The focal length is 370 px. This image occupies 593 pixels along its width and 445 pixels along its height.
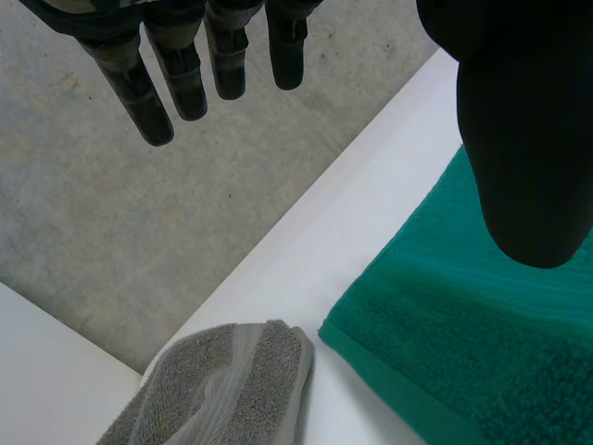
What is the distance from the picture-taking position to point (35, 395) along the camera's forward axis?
466 mm

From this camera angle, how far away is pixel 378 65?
70.5 cm

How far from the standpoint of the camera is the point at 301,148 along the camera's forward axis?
27.29 inches

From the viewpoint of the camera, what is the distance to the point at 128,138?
2.017 feet

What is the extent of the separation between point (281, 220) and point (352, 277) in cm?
37.0

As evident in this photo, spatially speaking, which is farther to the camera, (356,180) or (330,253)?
(356,180)

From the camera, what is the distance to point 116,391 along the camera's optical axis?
578 mm

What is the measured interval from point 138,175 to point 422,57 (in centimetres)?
59.3

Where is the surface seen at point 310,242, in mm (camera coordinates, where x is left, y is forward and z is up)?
(-18, 484, -22)

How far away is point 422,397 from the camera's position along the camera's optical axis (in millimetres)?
196

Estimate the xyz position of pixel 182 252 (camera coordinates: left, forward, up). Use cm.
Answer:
(21.0, 66.8, -5.0)

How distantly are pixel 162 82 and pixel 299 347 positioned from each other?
20.50 inches

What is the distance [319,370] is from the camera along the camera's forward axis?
0.280 m

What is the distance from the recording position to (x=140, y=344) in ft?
2.211

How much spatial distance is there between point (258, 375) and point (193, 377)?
6.9 cm

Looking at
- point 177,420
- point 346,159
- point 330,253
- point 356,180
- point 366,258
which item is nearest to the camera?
point 177,420

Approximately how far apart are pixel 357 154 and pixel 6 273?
2.034ft

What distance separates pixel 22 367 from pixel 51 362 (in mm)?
42

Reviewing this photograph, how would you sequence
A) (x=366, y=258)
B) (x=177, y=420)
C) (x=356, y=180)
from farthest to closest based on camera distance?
(x=356, y=180), (x=366, y=258), (x=177, y=420)

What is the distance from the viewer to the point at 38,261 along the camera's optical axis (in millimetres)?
609

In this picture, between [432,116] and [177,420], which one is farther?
[432,116]

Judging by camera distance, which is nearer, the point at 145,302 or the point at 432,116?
the point at 432,116

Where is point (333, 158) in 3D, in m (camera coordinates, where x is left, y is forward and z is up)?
(-0.070, 0.711, 0.130)
